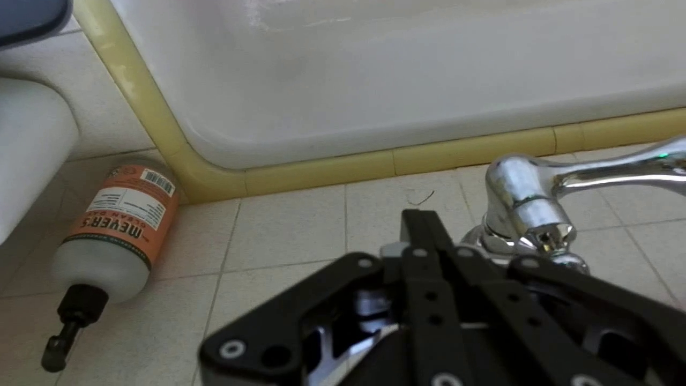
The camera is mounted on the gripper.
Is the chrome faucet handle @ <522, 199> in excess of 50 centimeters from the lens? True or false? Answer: False
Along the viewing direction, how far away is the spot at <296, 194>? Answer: Roughly 39.5 centimeters
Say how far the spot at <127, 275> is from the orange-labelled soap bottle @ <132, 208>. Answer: Roughly 5.5 centimeters
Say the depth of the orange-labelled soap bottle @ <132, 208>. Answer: Roughly 32.2 centimeters
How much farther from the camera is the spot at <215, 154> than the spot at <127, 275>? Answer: Roughly 9.0 centimeters
